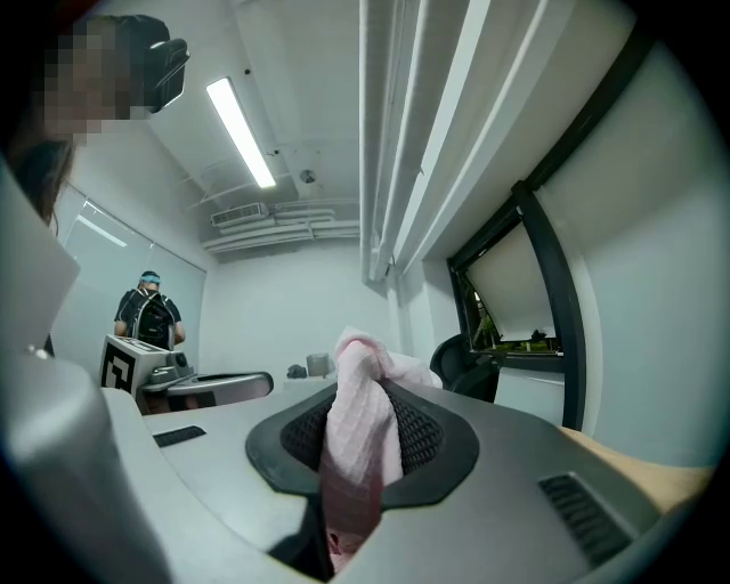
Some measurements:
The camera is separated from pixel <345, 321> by 2.460 m.
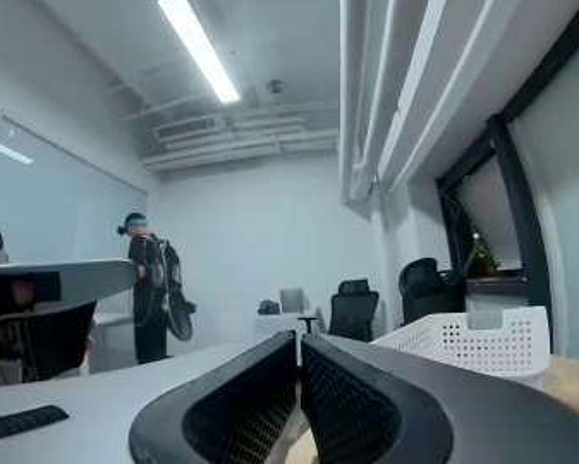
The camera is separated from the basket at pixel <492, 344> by 0.455 m.
